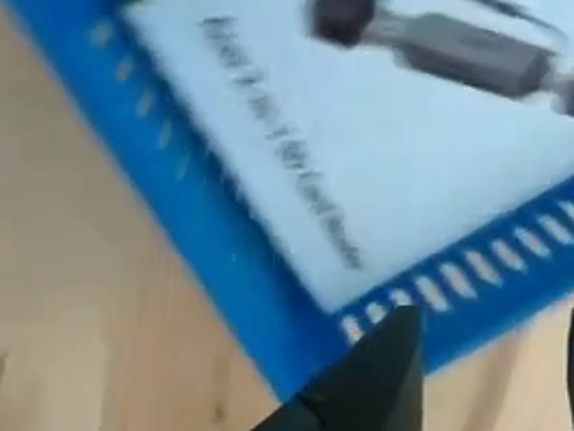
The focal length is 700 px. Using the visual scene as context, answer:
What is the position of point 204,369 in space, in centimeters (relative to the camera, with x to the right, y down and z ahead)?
(-2.2, 4.4, 21.2)

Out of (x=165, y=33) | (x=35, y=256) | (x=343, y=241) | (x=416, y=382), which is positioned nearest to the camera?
(x=416, y=382)

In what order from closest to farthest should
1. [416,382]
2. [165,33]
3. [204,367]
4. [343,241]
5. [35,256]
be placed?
[416,382]
[165,33]
[343,241]
[35,256]
[204,367]

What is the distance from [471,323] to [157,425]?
10.3 cm

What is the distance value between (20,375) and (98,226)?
0.155 ft

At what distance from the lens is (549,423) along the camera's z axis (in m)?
0.25

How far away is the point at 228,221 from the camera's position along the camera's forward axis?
0.15 m

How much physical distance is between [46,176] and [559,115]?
0.12 meters

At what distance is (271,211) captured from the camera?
0.16m

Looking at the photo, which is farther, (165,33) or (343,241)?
(343,241)

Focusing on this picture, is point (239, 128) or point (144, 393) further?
point (144, 393)

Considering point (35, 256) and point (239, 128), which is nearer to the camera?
point (239, 128)

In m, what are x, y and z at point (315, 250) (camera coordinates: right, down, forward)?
(0.007, 0.008, 0.164)

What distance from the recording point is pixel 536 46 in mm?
151

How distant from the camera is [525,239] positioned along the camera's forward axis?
167 millimetres

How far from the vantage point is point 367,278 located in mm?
171

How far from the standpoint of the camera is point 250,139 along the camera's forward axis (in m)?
0.15

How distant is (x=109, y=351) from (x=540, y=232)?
0.12 metres

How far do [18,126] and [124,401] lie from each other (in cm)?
8.2

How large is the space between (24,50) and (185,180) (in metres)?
0.06

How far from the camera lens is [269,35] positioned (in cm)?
14.0

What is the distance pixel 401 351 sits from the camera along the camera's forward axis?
8.6 cm

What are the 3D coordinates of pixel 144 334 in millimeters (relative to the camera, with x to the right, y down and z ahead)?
(-37, 33, 205)
